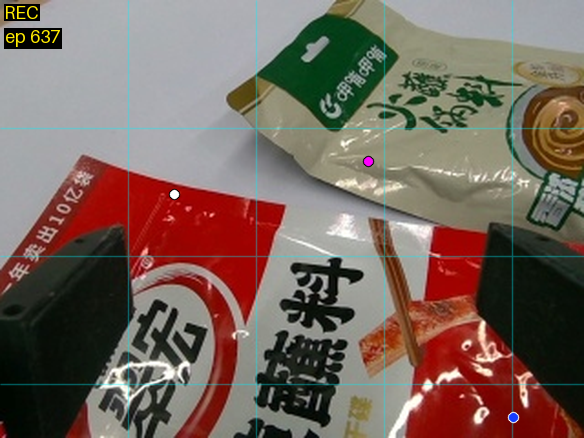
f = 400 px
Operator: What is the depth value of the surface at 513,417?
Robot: Approximately 0.109 m
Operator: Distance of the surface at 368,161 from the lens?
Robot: Approximately 0.171 m
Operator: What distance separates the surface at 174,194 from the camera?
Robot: Approximately 0.174 m
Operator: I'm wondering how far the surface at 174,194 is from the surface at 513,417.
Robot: Approximately 0.144 m
